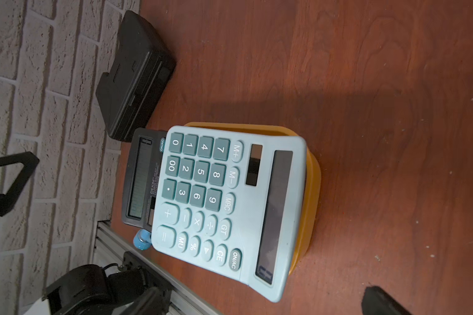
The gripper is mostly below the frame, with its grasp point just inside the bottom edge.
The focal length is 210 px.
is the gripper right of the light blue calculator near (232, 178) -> yes
